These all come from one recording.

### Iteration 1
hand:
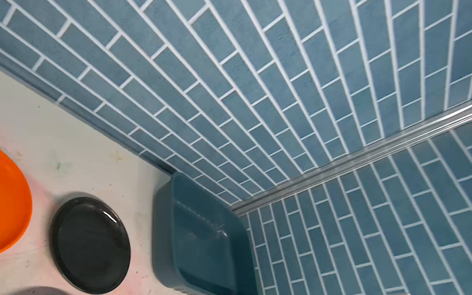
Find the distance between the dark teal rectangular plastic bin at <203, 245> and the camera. The depth is 27.0 inches.
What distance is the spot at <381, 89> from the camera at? It's roughly 27.1 inches from the lens.
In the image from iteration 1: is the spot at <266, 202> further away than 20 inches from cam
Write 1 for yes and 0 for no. 1

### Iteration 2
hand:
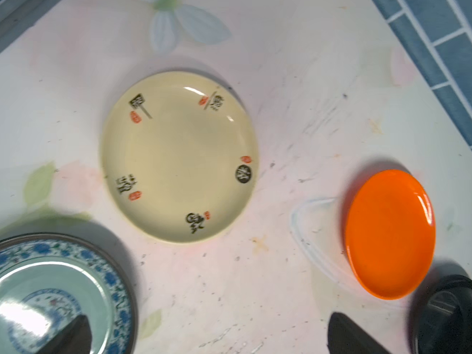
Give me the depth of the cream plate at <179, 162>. 9.5 inches from the camera.
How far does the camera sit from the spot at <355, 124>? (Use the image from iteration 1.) Close to 29.9 inches.
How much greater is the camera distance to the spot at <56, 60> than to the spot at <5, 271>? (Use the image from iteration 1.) The gap is 5.8 inches.
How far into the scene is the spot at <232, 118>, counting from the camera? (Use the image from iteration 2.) That's 10.3 inches.
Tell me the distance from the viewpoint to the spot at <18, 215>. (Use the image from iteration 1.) It's 12.0 inches away.
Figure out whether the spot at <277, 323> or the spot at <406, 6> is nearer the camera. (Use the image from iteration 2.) The closer one is the spot at <277, 323>.
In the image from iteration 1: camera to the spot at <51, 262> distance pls It's about 12.7 inches away.
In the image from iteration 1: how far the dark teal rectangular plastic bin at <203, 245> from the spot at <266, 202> My estimate is 11.6 inches.
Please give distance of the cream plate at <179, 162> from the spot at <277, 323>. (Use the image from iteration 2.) Close to 8.0 inches.
